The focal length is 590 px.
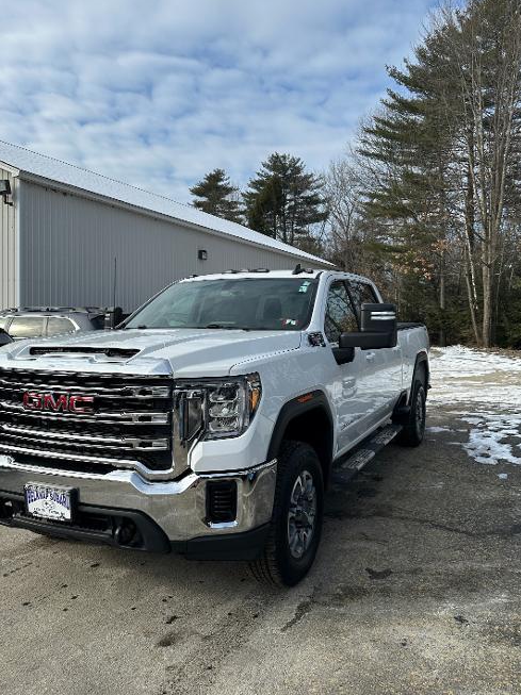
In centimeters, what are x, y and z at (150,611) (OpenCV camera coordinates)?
(-60, 143, 320)

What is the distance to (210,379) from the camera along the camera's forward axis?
290 cm

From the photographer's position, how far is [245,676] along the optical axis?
8.59 feet

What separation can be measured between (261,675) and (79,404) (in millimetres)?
1542

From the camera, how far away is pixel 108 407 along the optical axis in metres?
2.97

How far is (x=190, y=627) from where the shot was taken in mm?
3042

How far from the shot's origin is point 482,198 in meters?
22.4

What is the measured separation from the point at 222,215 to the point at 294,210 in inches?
338

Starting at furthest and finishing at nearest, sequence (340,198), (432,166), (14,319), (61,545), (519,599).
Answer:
(340,198), (432,166), (14,319), (61,545), (519,599)

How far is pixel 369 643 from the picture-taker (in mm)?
2872

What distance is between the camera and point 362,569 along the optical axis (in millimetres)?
3700

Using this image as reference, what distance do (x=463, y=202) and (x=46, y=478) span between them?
23.9 metres

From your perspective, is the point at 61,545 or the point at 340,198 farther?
the point at 340,198

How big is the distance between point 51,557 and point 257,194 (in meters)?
49.1

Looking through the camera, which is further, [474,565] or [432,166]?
[432,166]

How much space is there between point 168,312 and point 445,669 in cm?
318

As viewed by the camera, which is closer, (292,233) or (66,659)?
(66,659)

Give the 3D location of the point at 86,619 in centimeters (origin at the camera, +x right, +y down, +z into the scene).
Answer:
(-92, 144, 311)

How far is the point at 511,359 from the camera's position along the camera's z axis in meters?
19.1

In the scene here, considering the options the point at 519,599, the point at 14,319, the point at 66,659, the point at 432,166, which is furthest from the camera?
the point at 432,166

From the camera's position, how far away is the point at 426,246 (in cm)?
2611

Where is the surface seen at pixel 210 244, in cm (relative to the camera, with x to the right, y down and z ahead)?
(-193, -398, 2245)

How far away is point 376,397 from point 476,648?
2.67 metres
